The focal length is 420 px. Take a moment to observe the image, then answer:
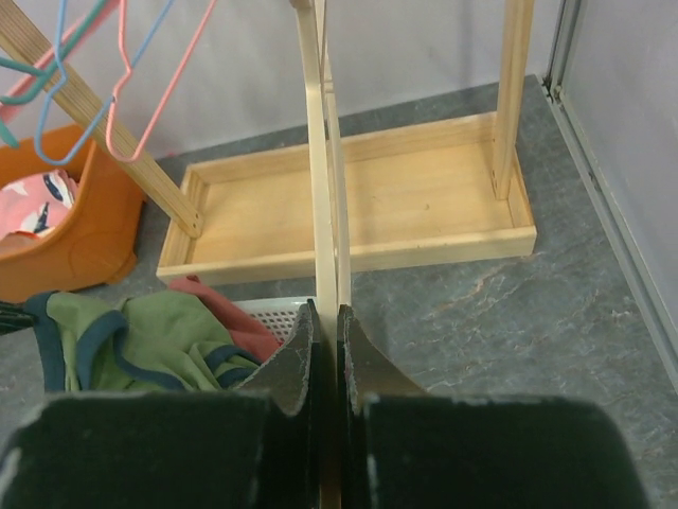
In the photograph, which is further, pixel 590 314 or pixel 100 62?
pixel 100 62

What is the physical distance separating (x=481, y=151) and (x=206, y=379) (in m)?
0.544

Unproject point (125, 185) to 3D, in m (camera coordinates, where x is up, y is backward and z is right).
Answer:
(0.129, -0.757, -0.390)

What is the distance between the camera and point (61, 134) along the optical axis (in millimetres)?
748

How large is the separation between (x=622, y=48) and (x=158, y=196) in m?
0.694

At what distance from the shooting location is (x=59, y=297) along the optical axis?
0.326 meters

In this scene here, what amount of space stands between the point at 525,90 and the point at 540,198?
9.46 inches

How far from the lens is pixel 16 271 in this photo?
2.133 ft

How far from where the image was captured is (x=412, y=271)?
60.7cm

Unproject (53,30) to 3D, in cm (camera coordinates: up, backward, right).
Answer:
(37.4, -68.1, -47.2)

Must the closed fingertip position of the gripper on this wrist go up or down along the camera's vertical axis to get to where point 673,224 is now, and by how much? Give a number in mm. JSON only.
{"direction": "up", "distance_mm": 58}

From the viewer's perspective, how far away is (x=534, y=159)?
25.66 inches

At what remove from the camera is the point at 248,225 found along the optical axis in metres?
0.729

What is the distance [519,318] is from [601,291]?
10.8 centimetres

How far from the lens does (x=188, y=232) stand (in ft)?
2.379

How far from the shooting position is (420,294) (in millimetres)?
587

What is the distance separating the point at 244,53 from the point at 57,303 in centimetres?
55.7

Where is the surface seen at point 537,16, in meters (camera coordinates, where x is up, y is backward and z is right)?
(0.389, -0.668, 0.327)

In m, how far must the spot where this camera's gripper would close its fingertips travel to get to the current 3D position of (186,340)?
0.335

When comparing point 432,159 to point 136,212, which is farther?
point 136,212

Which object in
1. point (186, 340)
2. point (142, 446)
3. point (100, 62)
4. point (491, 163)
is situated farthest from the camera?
point (100, 62)

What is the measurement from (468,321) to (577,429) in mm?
545

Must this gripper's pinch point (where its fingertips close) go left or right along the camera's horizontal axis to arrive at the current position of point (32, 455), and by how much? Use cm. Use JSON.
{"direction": "left", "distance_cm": 2.2}

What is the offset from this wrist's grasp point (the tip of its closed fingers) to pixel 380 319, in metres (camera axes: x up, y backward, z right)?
(-0.069, -0.434, 0.063)

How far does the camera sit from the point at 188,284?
0.509 metres

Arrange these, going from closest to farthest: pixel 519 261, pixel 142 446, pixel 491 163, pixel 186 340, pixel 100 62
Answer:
1. pixel 142 446
2. pixel 186 340
3. pixel 519 261
4. pixel 491 163
5. pixel 100 62

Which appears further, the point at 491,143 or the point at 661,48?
the point at 491,143
